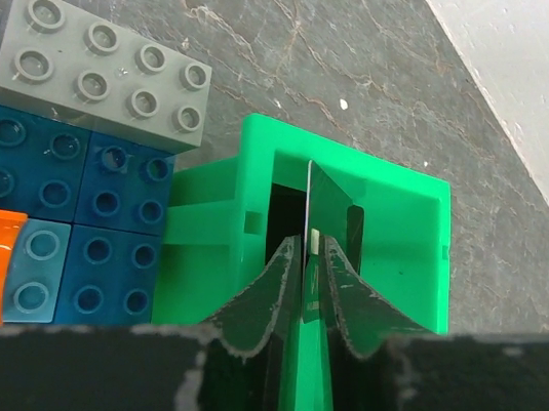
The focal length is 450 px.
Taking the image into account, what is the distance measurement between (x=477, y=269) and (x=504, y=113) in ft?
0.540

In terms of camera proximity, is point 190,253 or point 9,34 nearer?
point 9,34

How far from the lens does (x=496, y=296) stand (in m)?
0.402

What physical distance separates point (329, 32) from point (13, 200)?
0.210m

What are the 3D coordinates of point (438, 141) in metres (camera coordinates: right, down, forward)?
(0.135, -0.052, 0.354)

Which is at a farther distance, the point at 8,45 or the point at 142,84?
the point at 142,84

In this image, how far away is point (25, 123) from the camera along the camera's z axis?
14.6 centimetres

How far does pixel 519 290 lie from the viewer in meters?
0.437

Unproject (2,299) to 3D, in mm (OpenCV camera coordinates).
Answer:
(-74, 26, 129)

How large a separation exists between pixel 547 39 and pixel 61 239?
0.382 metres

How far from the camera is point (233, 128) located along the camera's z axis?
0.229m

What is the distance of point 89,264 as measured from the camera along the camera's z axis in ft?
0.507

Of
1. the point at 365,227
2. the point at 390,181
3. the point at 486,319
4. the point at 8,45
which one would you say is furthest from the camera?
the point at 486,319

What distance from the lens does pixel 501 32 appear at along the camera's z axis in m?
0.357

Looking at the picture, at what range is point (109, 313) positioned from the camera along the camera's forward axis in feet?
0.515

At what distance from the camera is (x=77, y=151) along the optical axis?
151 millimetres

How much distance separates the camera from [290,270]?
0.115 meters

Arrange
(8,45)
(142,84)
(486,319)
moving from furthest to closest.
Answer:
(486,319), (142,84), (8,45)

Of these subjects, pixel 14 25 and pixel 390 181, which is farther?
pixel 390 181

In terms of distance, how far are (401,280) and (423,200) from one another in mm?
41

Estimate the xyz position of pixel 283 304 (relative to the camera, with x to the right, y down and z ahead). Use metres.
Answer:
(0.002, 0.020, 0.091)

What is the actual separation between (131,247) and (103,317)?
2.5cm
